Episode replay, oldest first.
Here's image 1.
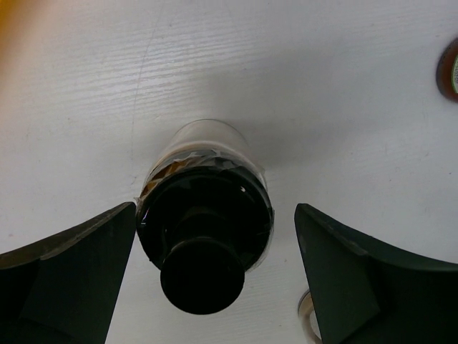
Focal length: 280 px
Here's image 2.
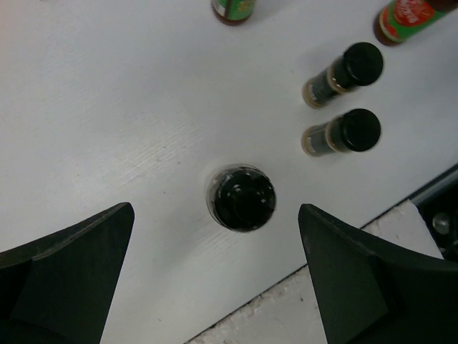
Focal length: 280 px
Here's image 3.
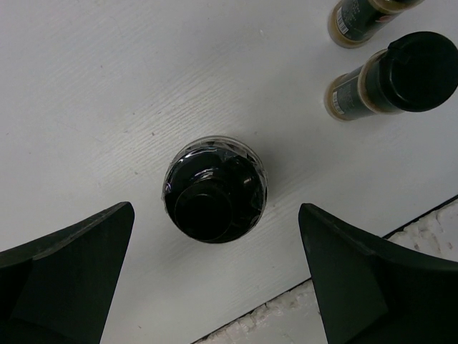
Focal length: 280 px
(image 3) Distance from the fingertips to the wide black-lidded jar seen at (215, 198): 3.2 cm.
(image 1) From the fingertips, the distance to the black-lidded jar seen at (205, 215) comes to 4.8 cm.
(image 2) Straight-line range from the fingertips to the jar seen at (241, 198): 6.6 cm.
